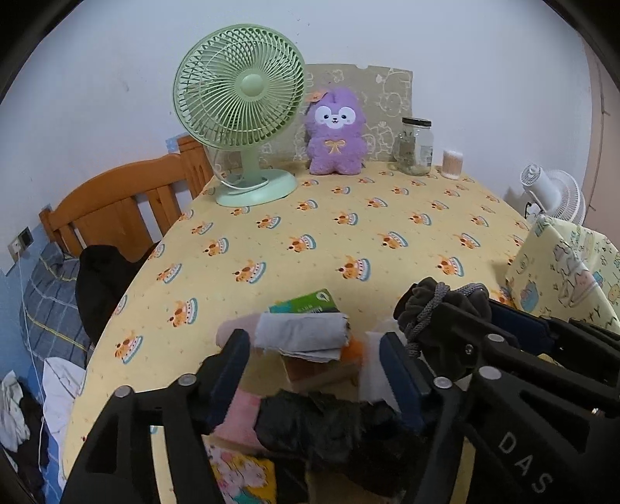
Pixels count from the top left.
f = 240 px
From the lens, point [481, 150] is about 21.5 in away.
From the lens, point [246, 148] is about 13.4 in away.
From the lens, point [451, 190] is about 17.0 in away.
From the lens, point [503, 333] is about 2.7 in away.
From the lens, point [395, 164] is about 22.6 in away.
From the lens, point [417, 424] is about 2.3 in away.
